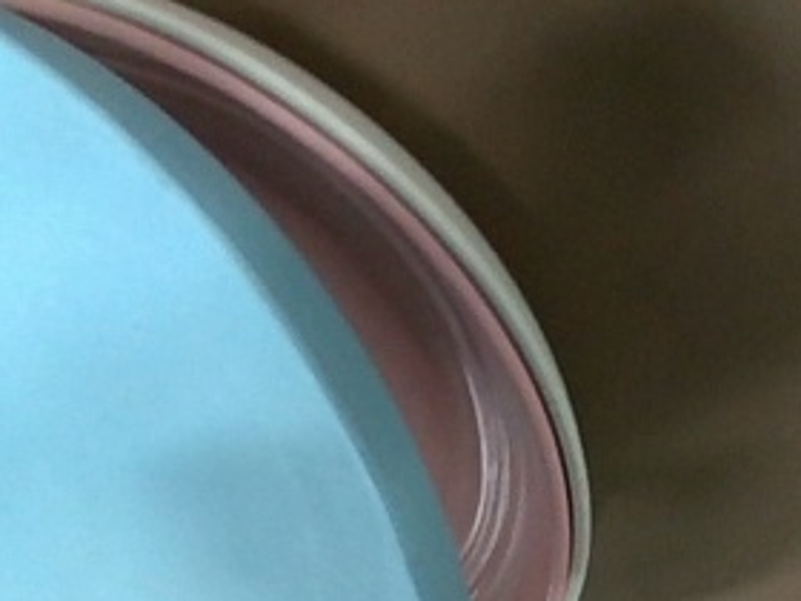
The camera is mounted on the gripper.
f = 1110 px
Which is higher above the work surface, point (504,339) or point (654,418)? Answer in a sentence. The one that's higher is point (504,339).
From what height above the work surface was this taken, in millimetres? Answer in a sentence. The lens's height over the work surface is 164 mm.
